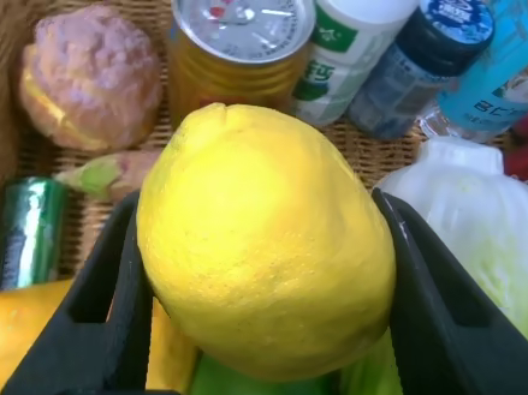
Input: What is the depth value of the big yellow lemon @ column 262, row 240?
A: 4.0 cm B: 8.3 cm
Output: B
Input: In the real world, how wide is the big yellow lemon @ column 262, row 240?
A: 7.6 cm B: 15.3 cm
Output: A
